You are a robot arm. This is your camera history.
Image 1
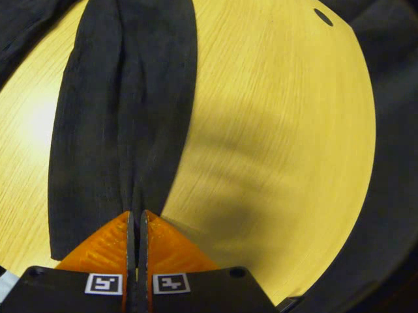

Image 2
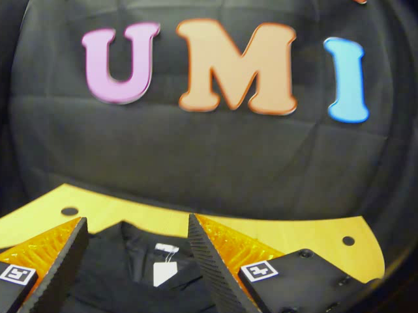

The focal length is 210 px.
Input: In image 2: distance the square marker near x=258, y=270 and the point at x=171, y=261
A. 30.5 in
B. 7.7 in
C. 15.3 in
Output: C
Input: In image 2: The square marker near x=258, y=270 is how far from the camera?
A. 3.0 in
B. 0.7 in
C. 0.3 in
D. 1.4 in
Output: A
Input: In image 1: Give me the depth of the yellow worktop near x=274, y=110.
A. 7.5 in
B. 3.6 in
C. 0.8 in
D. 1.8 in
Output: A
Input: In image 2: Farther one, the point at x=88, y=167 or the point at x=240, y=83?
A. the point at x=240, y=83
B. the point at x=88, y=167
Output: B
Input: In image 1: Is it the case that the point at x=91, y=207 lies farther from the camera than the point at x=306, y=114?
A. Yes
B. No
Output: B
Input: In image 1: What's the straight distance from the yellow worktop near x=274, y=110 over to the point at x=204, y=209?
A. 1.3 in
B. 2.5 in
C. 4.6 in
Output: C
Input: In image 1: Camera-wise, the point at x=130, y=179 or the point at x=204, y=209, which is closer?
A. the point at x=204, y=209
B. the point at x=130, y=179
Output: B
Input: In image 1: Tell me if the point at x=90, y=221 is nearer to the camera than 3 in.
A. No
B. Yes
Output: A
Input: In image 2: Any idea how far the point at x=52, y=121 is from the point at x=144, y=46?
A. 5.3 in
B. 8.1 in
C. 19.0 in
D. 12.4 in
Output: C
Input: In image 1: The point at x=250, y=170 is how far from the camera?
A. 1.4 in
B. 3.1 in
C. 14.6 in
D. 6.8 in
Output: D
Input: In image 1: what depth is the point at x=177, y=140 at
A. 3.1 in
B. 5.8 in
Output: B
